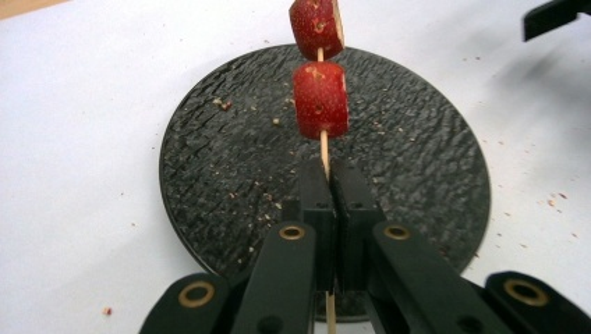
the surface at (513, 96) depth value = 27.0 cm
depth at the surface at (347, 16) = 32.2 cm
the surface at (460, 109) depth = 25.6 cm
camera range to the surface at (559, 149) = 23.9 cm
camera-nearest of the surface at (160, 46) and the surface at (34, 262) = the surface at (34, 262)
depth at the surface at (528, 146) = 23.8 cm
